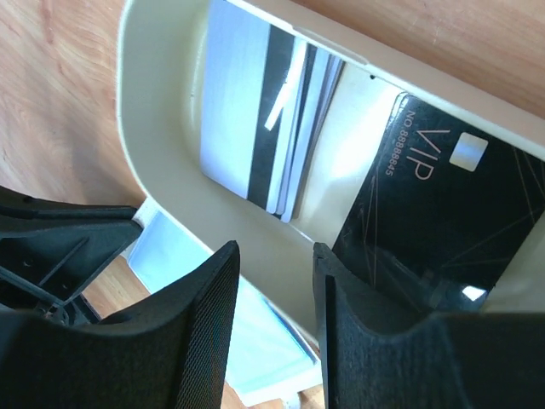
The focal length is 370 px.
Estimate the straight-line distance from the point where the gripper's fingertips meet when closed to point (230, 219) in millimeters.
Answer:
39

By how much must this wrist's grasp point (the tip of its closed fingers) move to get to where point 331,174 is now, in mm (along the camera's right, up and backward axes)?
(24, 32, -6)

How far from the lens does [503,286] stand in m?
0.123

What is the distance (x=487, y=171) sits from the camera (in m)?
0.111

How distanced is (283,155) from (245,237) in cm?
4.3

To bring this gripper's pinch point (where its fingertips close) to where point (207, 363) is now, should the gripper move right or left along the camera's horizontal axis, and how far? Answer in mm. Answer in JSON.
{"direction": "left", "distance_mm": 18}

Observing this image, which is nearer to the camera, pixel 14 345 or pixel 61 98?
pixel 14 345

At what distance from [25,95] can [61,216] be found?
153mm

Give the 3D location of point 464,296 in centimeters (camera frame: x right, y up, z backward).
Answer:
(7.0, -3.3, -12.9)

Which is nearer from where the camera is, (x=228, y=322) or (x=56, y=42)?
(x=228, y=322)

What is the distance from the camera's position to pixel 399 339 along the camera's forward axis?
4.2 cm

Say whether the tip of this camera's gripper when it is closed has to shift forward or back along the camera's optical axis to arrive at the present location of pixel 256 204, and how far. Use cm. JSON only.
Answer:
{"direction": "forward", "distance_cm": 3.3}

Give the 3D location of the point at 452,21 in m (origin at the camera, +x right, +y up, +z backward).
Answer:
(0.058, 0.059, -0.113)

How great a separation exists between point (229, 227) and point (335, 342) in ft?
0.350

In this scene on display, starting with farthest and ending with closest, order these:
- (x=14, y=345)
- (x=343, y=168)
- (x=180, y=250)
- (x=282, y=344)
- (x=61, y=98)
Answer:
(x=61, y=98) > (x=180, y=250) > (x=282, y=344) > (x=343, y=168) > (x=14, y=345)

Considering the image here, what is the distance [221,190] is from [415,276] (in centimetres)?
10.3

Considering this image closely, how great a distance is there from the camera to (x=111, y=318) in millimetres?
75

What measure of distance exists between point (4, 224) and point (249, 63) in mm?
202

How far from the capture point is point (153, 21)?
15.3cm

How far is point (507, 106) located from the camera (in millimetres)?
102

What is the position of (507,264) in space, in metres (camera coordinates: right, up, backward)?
(0.078, -0.020, -0.116)

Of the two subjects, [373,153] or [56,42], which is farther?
[56,42]

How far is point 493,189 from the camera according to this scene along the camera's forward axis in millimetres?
112

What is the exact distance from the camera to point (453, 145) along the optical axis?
0.116 metres

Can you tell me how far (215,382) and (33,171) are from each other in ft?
1.254

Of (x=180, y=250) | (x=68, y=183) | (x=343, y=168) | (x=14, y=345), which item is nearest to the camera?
(x=14, y=345)

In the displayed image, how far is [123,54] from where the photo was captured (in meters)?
0.155
